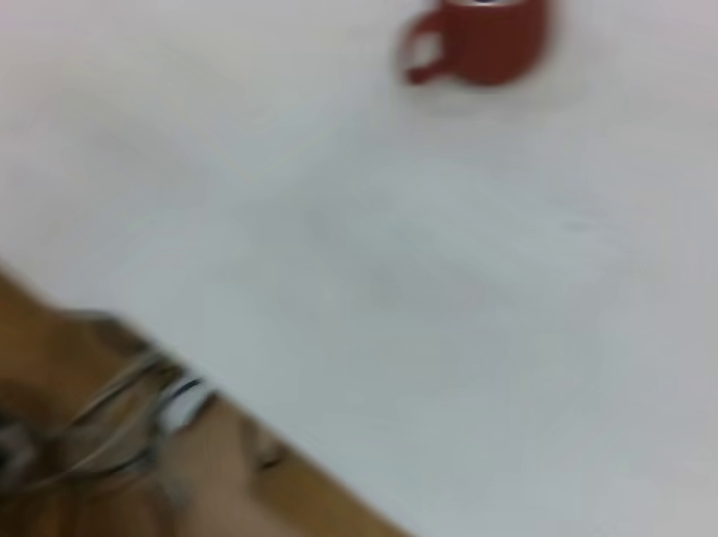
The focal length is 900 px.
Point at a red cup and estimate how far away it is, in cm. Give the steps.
Pixel: (491, 37)
Endpoints: (404, 42), (544, 42)
Size in the image = 544 - 404 = 140 px
Physical size ≈ 10.6 cm
Distance = focal length * physical size / size in the image = 900 * 10.6 / 140 = 68.1 cm
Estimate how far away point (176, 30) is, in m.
0.774
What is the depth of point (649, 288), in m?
0.602
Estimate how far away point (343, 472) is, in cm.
59.5
